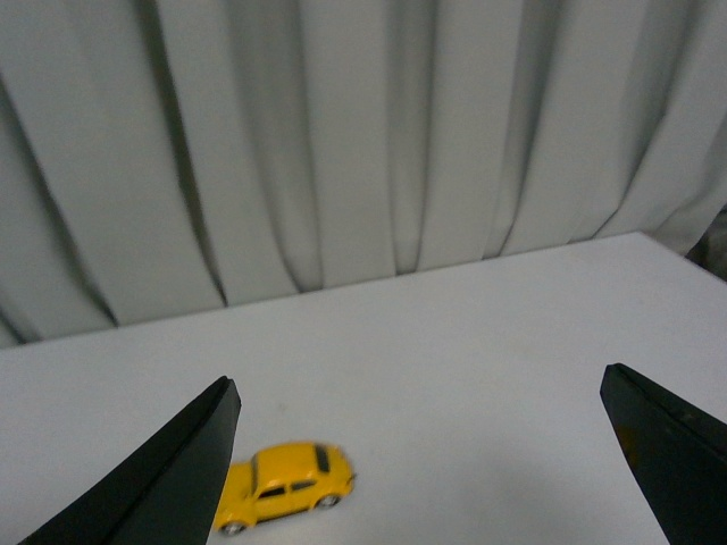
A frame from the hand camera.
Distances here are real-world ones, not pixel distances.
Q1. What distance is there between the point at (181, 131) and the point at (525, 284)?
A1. approximately 17.3 inches

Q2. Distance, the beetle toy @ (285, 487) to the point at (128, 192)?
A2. approximately 12.0 inches

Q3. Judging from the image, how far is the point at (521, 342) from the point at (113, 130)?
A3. approximately 17.8 inches

